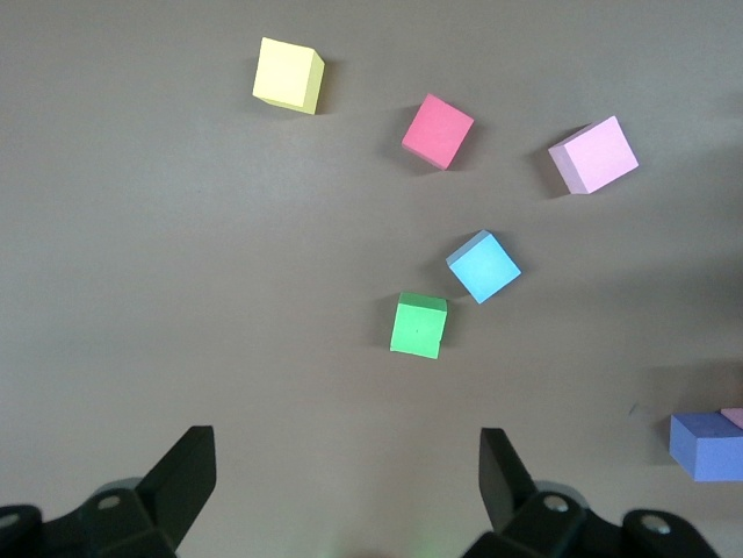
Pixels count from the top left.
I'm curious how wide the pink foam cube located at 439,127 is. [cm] 5.9 cm, roughly.
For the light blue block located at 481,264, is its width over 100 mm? No
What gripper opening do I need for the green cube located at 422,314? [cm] Looks like 5.9 cm.
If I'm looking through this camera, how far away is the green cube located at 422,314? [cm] Depth: 54.3 cm.
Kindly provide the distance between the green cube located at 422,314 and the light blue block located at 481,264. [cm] It comes to 9.1 cm.
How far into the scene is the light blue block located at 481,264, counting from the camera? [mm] Looks like 525 mm.
